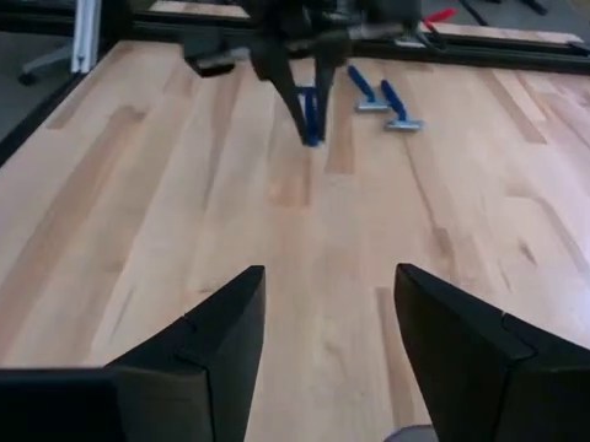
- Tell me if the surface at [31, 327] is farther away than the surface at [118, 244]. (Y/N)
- N.
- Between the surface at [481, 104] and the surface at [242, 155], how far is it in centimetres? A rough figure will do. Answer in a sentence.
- My estimate is 31 centimetres.
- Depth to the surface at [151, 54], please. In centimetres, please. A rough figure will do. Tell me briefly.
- Maybe 54 centimetres.
